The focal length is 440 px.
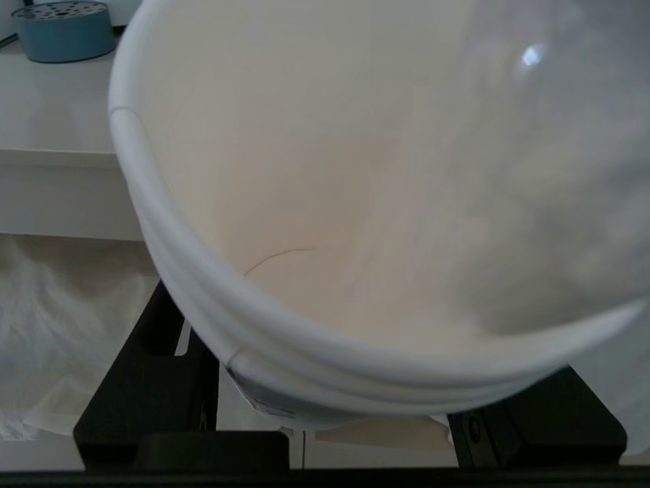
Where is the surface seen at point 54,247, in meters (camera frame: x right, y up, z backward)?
(-0.435, -0.005, -0.666)

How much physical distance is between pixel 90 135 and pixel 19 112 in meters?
0.107

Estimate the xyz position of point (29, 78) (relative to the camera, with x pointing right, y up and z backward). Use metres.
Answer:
(-0.351, 0.196, -0.488)

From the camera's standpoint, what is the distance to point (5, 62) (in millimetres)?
535

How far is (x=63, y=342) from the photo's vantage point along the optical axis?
68.4 cm

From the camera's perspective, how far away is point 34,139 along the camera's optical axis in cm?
37.1

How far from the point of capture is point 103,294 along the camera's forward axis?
25.35 inches

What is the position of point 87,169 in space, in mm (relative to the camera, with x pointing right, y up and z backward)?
(-211, 66, -371)

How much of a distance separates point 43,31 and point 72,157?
274 millimetres

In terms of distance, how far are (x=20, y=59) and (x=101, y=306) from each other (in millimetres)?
360

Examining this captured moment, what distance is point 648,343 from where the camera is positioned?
0.629 m

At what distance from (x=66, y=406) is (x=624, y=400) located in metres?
0.860

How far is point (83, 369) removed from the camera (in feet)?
2.293

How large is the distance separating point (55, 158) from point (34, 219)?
92 millimetres

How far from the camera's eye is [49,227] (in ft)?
1.383

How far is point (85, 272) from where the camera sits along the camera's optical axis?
65.6 centimetres

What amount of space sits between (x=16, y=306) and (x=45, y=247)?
10.8 cm

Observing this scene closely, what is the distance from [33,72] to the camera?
505mm
